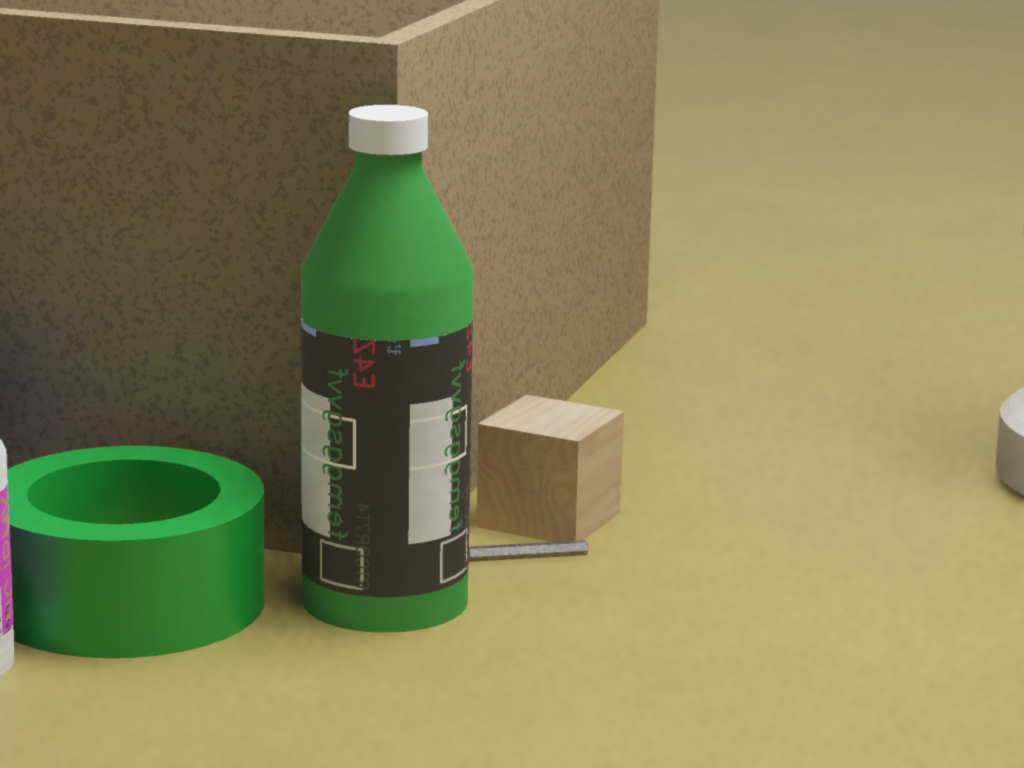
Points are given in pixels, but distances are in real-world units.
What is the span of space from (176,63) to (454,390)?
0.182 metres

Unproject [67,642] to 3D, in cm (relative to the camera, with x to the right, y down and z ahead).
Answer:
(-16.9, 9.8, 97.7)

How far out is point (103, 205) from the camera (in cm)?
106.9

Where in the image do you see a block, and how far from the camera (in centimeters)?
(549,469), 109.6 centimeters

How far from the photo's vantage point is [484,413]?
116.9 cm

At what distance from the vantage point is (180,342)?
107.5cm

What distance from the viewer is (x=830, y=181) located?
1792 mm

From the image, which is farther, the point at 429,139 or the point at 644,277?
the point at 644,277

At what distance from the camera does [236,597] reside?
99.7 centimetres

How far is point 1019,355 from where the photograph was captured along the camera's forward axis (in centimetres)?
139.1

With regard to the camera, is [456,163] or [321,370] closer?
[321,370]

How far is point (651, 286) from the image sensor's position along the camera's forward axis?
151.2 cm

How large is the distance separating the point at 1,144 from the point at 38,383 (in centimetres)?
10.4

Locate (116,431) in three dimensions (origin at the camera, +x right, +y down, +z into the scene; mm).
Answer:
(-169, 20, 1097)

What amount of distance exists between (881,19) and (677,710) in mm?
1632

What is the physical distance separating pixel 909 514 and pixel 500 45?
0.277 m

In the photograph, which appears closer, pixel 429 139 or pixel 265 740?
pixel 265 740

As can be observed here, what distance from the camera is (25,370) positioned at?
1103mm
